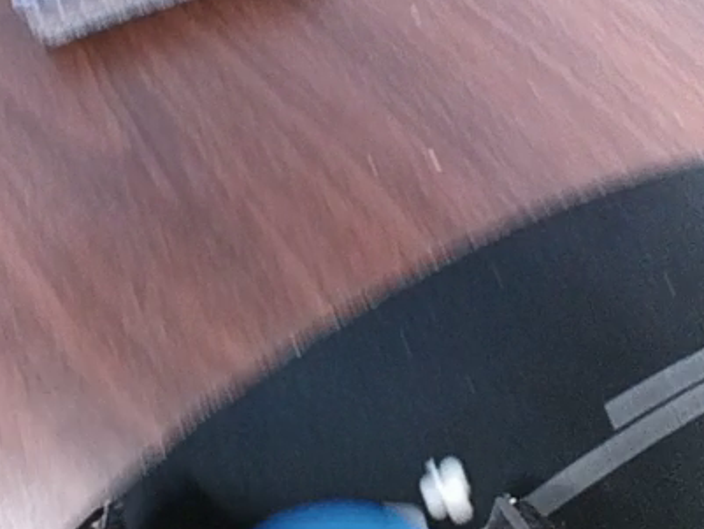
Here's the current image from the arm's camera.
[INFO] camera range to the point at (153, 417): 4.4 in
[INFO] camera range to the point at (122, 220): 4.9 in
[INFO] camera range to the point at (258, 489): 4.1 in
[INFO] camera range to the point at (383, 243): 4.9 in
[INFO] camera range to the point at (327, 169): 5.1 in
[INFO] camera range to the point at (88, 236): 4.9 in
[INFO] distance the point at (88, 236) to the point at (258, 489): 2.6 in
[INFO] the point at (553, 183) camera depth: 5.1 in
